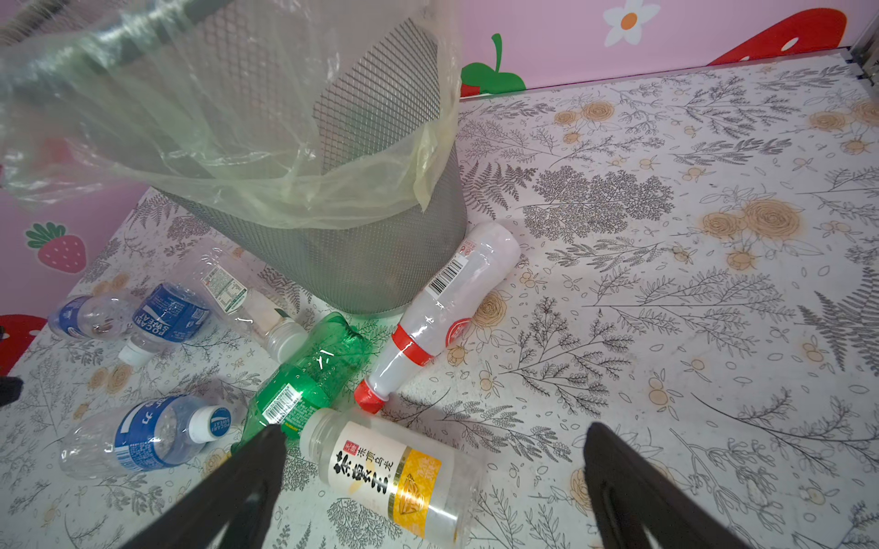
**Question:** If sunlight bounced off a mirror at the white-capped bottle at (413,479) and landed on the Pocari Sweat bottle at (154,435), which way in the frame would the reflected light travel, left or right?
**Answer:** Left

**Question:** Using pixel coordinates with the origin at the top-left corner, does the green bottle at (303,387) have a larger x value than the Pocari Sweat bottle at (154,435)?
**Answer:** Yes

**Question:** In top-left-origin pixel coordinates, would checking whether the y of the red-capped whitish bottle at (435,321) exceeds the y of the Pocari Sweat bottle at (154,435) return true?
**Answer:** No

